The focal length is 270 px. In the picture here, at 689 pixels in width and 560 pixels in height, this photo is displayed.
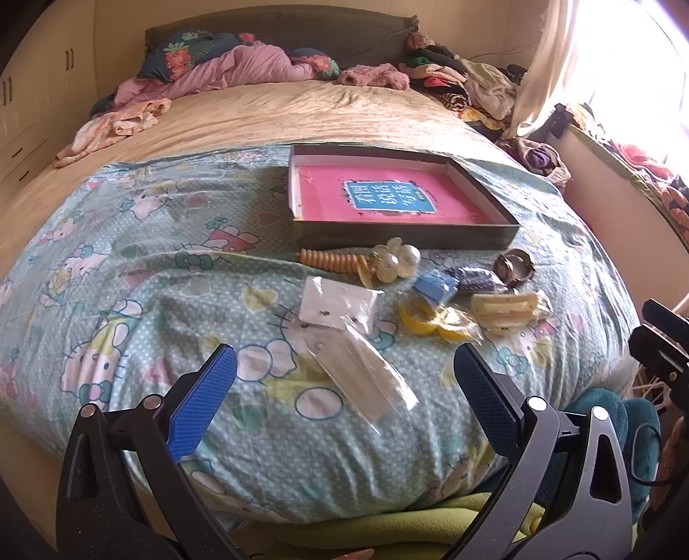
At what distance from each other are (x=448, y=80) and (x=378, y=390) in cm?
182.7

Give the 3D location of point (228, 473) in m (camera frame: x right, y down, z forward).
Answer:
(-0.086, 0.148, 0.142)

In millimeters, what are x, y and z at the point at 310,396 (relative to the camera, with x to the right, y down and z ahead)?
(-25, 91, 184)

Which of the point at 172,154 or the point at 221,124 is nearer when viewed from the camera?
the point at 172,154

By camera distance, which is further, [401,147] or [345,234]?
[401,147]

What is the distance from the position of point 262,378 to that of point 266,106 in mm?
865

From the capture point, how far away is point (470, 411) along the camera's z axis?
18.8 cm

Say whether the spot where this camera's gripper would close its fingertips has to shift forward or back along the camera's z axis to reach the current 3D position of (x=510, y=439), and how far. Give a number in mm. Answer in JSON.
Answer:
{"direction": "back", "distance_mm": 74}

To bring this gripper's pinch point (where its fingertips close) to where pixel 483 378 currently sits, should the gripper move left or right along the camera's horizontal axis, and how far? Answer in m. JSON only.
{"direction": "right", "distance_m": 0.051}

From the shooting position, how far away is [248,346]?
0.199 metres

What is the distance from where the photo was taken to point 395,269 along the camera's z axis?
245 mm

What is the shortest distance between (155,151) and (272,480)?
0.666 metres

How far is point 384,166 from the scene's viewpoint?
44.3 centimetres

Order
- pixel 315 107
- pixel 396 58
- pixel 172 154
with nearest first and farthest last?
1. pixel 172 154
2. pixel 315 107
3. pixel 396 58

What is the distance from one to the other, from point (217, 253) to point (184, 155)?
0.348 m

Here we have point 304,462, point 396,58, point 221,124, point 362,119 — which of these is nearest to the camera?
point 304,462

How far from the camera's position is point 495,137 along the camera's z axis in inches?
56.41

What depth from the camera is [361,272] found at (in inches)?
9.70

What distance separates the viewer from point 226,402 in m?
0.169

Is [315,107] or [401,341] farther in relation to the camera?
[315,107]

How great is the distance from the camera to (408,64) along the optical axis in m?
1.463

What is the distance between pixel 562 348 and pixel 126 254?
53.4 cm

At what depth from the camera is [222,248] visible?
0.266 metres

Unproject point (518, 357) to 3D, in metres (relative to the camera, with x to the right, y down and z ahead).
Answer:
(0.179, 0.085, 0.220)

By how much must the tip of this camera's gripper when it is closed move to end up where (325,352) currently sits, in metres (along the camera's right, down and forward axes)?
(-0.014, 0.026, 0.073)

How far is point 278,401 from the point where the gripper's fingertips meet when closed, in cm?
9.0

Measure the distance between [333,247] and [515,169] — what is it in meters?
0.563
